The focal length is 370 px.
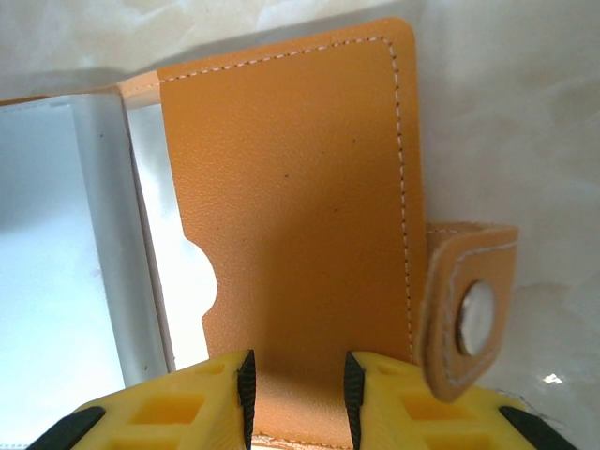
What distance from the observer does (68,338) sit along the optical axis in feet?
0.346

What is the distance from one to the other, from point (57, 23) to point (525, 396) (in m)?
0.157

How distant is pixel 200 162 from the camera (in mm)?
89

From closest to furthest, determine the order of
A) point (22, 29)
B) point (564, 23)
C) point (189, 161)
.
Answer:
point (564, 23) → point (189, 161) → point (22, 29)

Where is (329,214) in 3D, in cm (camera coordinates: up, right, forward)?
(0.3, 0.6, 8.2)

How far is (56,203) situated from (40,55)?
0.049 meters

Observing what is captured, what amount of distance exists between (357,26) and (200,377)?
7.7 cm

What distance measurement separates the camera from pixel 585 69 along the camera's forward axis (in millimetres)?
69

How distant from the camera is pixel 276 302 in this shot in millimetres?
90

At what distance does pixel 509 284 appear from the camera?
0.077 m

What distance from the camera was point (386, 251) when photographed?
7.9 centimetres

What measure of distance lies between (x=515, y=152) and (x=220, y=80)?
0.065m

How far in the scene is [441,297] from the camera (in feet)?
0.230

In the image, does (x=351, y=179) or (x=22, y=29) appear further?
(x=22, y=29)

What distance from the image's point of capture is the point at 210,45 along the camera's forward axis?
0.301 feet

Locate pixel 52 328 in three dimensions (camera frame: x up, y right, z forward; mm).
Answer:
(-29, -72, 106)

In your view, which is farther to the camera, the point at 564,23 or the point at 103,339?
the point at 103,339
